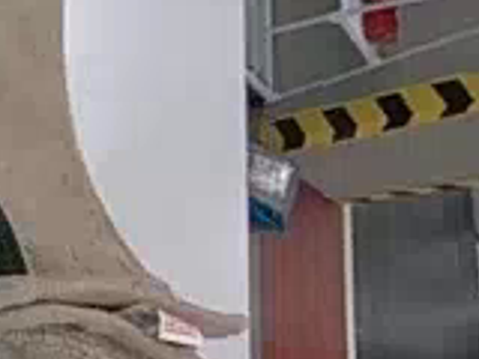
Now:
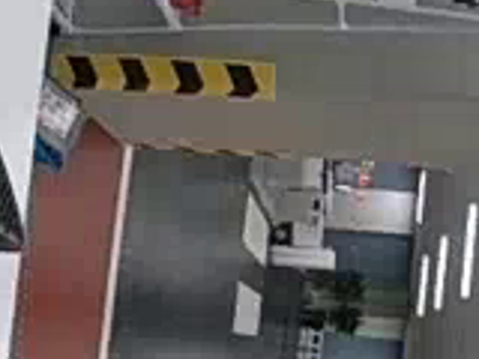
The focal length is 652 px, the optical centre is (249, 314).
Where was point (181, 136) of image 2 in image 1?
[397, 182]
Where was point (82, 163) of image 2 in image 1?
[302, 226]
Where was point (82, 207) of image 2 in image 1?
[310, 272]
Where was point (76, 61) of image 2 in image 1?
[281, 124]
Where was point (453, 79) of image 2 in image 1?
out of view
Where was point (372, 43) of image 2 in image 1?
out of view
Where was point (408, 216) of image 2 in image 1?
out of view
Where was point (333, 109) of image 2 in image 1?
out of view
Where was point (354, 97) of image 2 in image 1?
out of view
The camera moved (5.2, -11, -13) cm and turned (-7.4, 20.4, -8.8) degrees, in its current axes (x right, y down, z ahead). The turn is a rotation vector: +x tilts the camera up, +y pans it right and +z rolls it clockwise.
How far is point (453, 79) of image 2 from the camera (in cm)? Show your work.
Same point in image 1: out of view, so can't triangulate
Estimated depth ~ 204.1 cm
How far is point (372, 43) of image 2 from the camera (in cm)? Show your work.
Same point in image 1: out of view, so can't triangulate
Estimated depth ~ 208.3 cm
